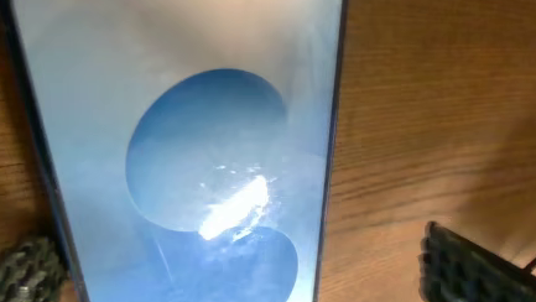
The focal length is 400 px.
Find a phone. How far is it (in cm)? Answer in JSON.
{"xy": [175, 35], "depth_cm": 8.0}
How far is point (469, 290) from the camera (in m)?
0.078
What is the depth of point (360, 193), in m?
0.149
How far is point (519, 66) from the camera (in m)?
0.168
